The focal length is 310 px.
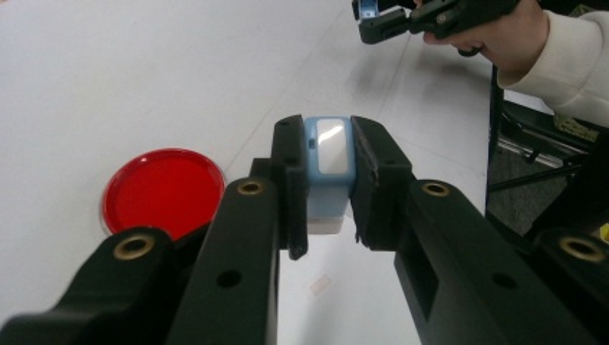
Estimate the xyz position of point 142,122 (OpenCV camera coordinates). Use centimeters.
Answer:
(-13.1, -4.0, 25.2)

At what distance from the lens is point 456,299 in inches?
2.20

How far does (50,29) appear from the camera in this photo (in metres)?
0.297

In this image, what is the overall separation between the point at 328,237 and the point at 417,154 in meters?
0.119

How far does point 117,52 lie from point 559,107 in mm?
431

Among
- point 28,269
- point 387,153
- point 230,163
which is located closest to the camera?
point 387,153

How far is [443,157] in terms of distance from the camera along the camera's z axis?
281 mm

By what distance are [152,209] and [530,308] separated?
0.201 meters

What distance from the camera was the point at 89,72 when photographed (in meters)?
0.274

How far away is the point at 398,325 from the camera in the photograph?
19.3 cm

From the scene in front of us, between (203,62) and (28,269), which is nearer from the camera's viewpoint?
(28,269)

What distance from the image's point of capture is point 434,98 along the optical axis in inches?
12.90

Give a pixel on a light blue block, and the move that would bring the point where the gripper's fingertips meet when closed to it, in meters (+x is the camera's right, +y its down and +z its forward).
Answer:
[328, 153], offset (0.003, -0.002, -0.006)

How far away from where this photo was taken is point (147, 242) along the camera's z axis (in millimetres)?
62

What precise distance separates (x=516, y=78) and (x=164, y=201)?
339 mm

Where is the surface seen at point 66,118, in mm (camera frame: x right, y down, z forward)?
(-187, -42, 242)

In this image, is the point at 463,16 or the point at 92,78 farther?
the point at 92,78

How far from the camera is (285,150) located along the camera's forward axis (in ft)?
0.305
